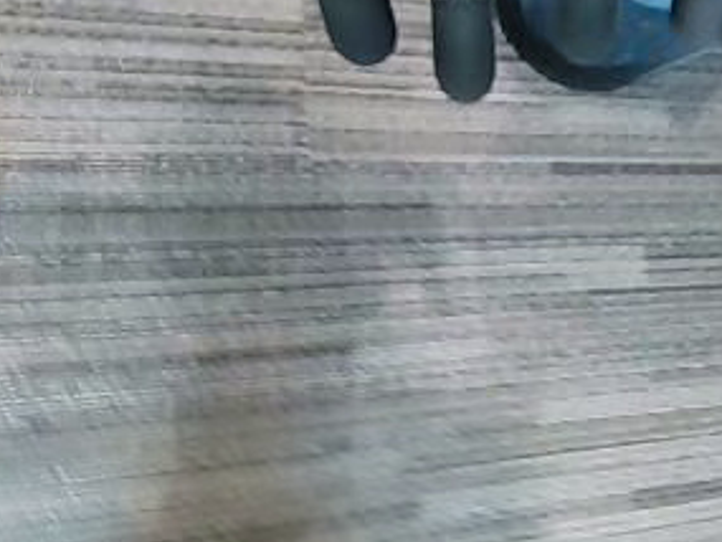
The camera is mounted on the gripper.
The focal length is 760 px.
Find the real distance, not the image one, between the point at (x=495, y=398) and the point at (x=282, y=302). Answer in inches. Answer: ~7.0 inches
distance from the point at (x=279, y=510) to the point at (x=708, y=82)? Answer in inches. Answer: ~19.4 inches
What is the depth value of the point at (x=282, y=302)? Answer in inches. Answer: ~23.0 inches
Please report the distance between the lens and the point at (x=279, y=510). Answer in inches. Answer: ~23.1 inches
